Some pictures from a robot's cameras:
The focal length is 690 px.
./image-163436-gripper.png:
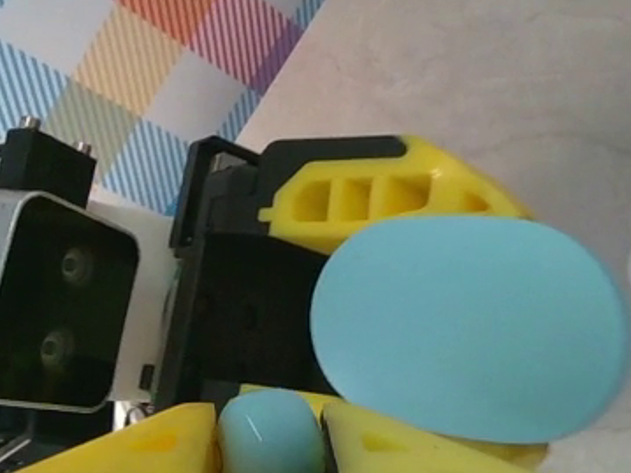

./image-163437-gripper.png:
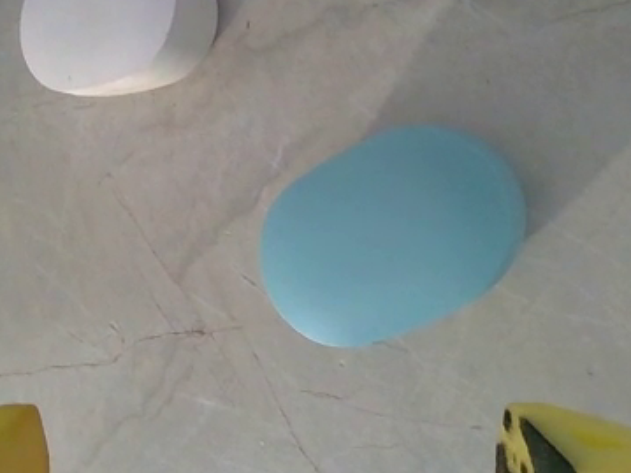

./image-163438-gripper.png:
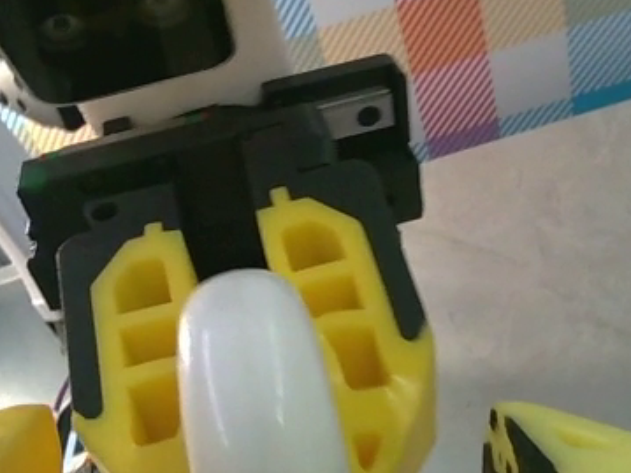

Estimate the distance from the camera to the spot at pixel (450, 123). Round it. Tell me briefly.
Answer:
Close to 82 cm.
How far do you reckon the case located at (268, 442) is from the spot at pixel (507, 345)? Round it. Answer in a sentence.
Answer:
They're about 50 cm apart.
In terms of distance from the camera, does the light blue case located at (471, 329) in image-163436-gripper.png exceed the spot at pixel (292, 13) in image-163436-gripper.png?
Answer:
Nope
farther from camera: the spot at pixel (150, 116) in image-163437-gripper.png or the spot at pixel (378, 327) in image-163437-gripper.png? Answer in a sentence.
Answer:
My answer is the spot at pixel (150, 116) in image-163437-gripper.png.
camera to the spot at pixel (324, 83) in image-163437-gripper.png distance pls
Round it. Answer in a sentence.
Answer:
It's roughly 18 cm from the lens.
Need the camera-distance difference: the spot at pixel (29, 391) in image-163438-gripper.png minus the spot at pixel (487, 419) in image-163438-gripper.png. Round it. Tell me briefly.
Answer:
Looks like 14 cm.
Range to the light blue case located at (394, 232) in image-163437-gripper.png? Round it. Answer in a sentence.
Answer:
It's about 15 cm away.
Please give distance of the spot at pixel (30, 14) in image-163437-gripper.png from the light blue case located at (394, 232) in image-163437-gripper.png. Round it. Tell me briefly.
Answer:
About 13 cm.
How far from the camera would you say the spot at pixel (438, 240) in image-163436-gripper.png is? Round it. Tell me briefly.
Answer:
Depth: 13 cm.
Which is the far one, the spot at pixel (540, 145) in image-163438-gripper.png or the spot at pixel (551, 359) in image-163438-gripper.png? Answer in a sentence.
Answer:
The spot at pixel (540, 145) in image-163438-gripper.png is farther.
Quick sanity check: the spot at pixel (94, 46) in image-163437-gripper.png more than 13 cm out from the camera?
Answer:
Yep
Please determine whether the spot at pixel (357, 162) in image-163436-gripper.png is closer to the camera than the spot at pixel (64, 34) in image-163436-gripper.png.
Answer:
Yep
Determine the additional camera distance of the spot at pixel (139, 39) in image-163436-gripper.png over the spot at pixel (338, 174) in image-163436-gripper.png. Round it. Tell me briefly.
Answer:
51 cm behind.
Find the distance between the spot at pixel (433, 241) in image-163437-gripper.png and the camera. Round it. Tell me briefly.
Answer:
14 cm or so.
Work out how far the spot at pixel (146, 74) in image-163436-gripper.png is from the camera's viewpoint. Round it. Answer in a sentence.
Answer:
I'd say 69 cm.
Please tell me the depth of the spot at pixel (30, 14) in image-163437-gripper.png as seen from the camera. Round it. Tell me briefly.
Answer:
Looks like 19 cm.
